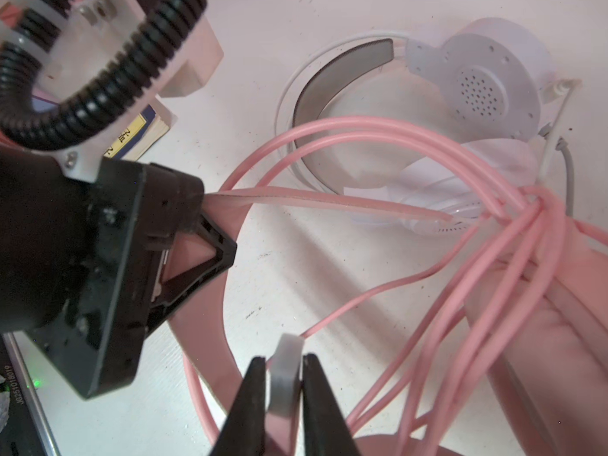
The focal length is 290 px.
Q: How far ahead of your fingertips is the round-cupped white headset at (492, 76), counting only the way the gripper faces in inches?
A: Around 6.7 in
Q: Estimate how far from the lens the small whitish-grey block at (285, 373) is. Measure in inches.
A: Around 3.0 in
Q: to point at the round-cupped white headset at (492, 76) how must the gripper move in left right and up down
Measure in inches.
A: Right 6.2 in, up 2.7 in
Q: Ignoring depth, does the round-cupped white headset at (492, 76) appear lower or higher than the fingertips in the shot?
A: Higher
